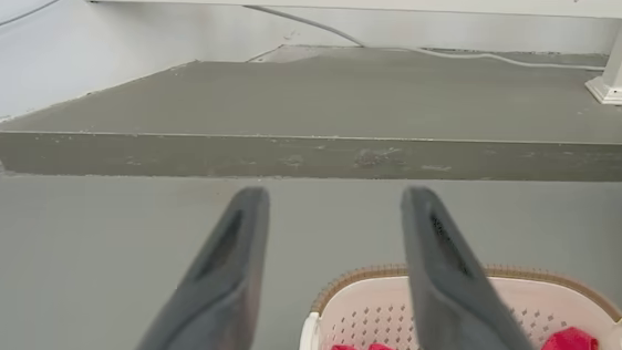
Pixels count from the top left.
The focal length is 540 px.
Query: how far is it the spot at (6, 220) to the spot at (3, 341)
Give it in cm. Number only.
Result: 20.4
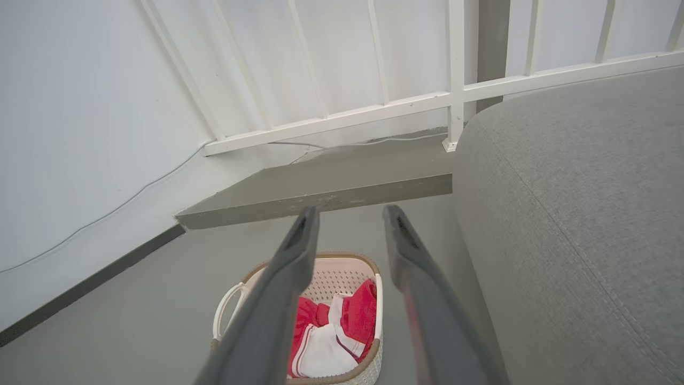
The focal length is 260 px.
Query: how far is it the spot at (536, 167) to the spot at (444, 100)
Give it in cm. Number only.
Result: 51.3
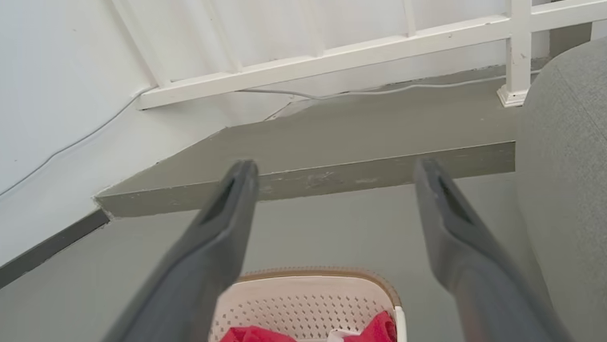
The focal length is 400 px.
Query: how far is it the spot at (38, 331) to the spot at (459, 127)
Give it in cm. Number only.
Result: 91.6
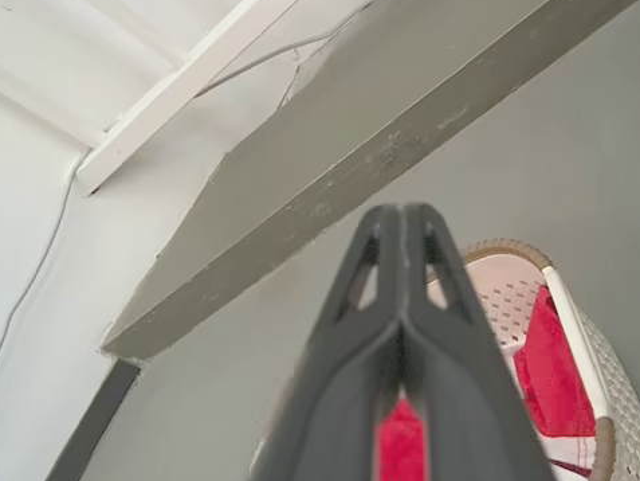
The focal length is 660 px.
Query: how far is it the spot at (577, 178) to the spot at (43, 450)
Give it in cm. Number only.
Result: 88.8
